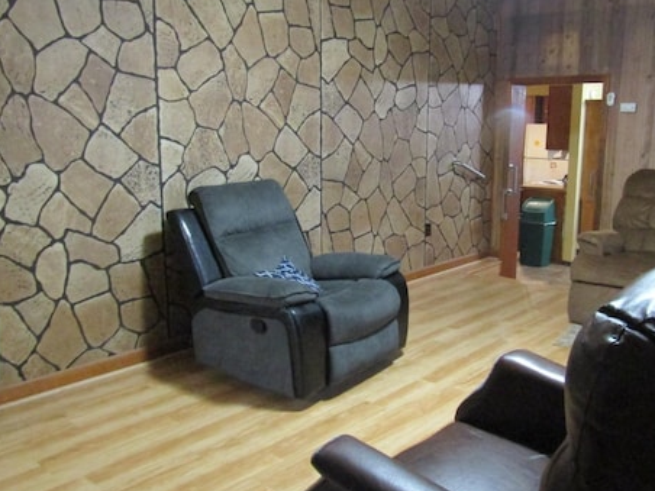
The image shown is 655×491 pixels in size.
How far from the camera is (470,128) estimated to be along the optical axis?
238 inches

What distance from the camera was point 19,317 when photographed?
3293 mm

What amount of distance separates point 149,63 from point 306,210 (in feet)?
4.98

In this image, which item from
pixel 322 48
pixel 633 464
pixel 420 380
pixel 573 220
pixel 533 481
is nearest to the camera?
pixel 633 464

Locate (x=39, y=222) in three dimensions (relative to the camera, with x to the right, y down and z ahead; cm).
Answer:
(-144, -12, 331)

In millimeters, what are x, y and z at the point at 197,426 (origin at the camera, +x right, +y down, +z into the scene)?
(-604, 848, 3062)

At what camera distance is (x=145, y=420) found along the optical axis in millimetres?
3130

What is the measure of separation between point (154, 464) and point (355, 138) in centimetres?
294

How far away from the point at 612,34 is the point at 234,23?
3.38 meters

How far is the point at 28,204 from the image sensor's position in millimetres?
3258

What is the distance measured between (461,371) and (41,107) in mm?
2647

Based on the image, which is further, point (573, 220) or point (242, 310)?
point (573, 220)

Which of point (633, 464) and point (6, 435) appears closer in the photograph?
point (633, 464)

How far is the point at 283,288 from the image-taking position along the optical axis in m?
3.14

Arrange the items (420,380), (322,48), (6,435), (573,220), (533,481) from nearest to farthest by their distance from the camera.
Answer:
(533,481) → (6,435) → (420,380) → (322,48) → (573,220)

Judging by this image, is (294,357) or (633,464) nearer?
(633,464)

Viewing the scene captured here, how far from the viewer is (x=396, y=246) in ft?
17.8

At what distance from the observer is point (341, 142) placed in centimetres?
480

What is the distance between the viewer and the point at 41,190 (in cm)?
330

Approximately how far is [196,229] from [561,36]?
158 inches

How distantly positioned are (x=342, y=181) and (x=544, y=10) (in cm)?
272

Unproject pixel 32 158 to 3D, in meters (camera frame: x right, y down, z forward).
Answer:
(-1.45, -0.43, 3.25)

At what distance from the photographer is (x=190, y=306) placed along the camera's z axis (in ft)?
11.7
